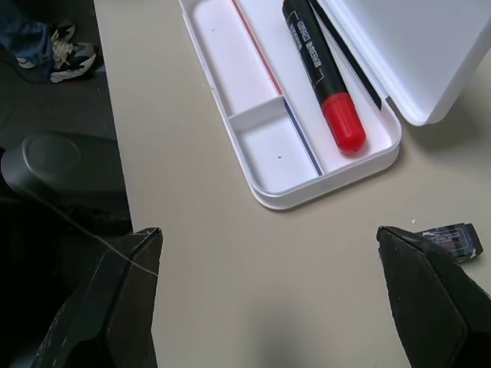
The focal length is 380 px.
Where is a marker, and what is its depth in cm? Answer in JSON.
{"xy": [330, 90], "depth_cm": 21.5}
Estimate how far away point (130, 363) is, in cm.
8.8
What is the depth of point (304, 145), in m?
0.213
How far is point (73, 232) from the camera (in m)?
0.442
